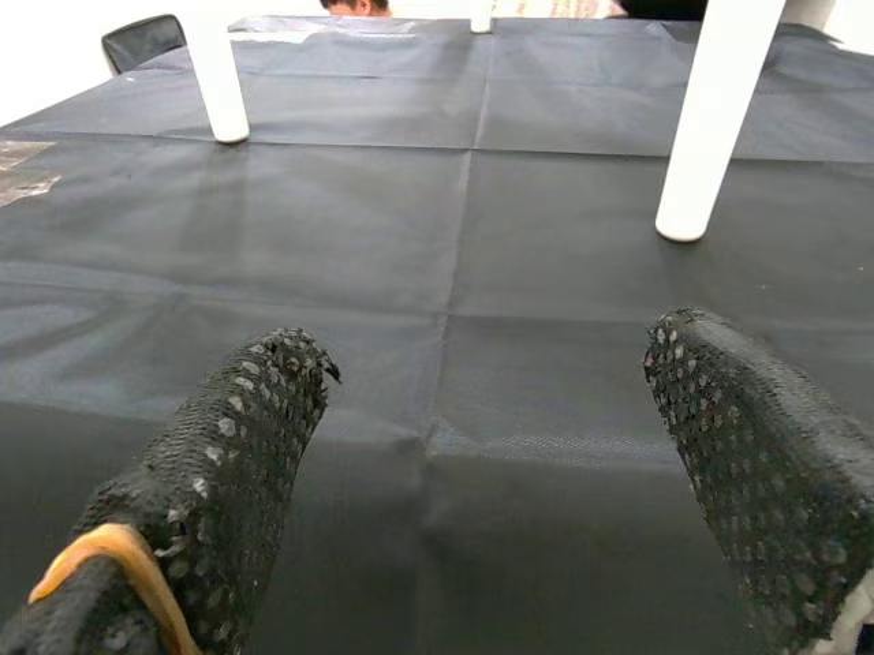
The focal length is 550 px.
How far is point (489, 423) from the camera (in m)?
0.201
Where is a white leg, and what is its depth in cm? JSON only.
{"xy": [739, 27], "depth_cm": 24.1}
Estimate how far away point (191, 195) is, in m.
0.354
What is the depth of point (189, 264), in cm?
28.7
